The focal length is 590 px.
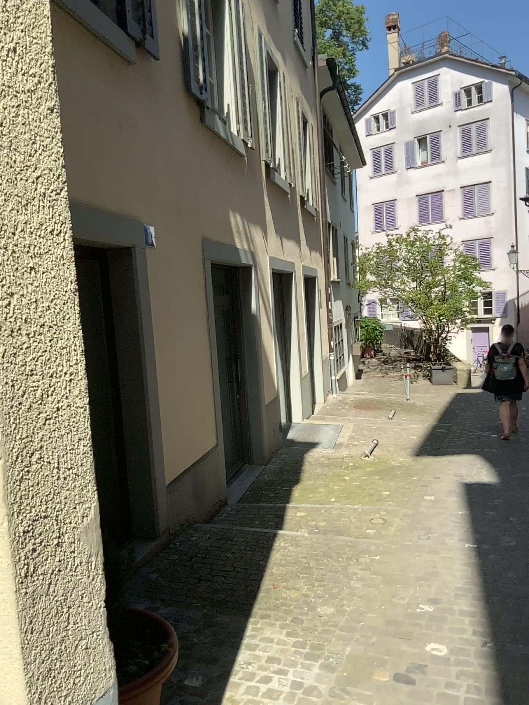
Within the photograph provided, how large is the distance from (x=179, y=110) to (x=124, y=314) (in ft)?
6.70

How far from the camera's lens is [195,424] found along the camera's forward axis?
16.4 feet

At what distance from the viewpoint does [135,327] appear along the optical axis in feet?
13.1

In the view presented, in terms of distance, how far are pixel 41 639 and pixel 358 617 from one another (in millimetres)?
2341

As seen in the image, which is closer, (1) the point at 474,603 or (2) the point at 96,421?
(1) the point at 474,603

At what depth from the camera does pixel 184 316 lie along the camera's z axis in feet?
16.1

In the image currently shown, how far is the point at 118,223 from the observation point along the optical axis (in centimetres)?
374

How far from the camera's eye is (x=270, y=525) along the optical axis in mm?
4754

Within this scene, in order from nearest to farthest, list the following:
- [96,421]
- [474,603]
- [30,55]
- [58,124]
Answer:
[30,55]
[58,124]
[474,603]
[96,421]

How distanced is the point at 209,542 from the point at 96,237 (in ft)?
7.64

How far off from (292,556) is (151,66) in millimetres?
3720

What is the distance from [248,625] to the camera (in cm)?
305

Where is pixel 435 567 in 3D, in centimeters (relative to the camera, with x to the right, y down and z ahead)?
(111, 142, 383)

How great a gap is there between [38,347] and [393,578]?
313 cm

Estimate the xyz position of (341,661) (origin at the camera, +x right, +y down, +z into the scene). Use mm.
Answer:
(349, 1426, 2695)

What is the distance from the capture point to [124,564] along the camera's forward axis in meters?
2.24

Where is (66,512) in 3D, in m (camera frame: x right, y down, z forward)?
(-0.42, 0.34, 1.24)

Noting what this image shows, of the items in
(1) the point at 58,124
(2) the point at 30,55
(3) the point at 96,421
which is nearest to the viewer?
(2) the point at 30,55

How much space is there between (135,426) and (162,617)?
132cm

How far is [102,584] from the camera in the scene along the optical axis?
1.37 metres

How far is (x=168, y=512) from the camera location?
4.28 meters
